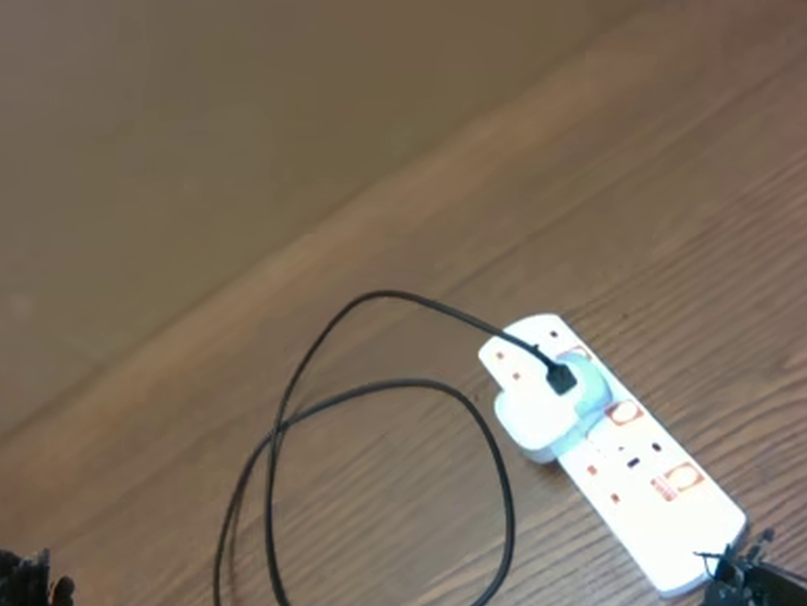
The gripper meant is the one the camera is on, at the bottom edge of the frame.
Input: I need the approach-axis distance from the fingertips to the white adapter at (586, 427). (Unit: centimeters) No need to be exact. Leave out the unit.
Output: 30
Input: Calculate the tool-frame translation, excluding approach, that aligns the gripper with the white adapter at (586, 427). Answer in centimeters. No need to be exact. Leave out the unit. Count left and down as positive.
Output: -13, 16
